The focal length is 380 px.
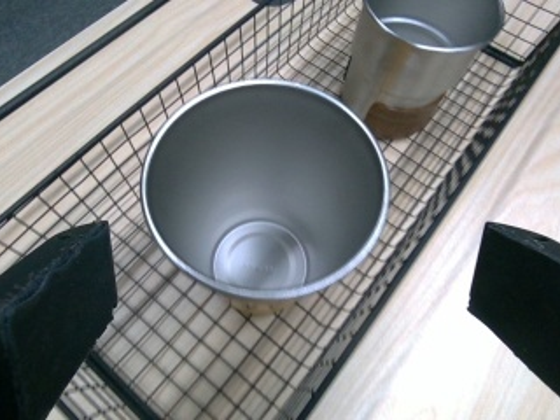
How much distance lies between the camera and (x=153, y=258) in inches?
9.20

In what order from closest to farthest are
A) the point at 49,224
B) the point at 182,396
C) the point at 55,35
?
the point at 182,396 < the point at 49,224 < the point at 55,35

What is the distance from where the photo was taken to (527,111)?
0.30 metres

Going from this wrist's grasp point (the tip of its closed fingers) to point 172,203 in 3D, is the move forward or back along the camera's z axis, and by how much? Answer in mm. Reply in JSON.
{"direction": "forward", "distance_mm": 46}

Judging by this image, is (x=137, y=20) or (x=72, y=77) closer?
(x=137, y=20)

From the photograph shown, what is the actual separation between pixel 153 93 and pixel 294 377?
0.17m

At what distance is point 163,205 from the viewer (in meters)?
0.15

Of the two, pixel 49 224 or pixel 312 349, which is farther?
pixel 49 224

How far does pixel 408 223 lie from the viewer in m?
0.25

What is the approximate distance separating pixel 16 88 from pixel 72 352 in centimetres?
29.6

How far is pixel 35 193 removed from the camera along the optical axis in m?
0.16

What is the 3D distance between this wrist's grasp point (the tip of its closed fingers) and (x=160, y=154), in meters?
0.06

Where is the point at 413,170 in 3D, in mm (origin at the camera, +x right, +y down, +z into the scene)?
(92, -27, 268)

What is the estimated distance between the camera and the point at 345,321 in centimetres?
22.4

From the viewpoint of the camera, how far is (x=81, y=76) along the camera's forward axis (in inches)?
11.39

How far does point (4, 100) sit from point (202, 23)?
0.551 ft

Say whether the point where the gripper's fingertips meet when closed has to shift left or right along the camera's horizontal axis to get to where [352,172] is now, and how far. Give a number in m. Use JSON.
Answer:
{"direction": "right", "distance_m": 0.027}

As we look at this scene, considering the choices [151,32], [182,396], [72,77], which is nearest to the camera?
[182,396]

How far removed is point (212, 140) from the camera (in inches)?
6.61

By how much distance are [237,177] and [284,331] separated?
9.3 cm

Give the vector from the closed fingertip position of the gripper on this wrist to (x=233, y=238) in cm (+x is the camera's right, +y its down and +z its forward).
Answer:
(-3.3, 1.1, 12.8)

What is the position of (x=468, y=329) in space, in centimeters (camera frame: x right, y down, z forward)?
(11.0, 7.1, 22.8)

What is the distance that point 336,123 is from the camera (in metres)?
0.15

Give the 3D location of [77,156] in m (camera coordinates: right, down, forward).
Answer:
(-0.096, -0.025, 0.174)

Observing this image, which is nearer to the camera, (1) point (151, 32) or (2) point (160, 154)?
(2) point (160, 154)

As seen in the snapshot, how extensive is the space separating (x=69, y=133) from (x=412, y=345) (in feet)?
0.88

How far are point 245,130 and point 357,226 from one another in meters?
0.07
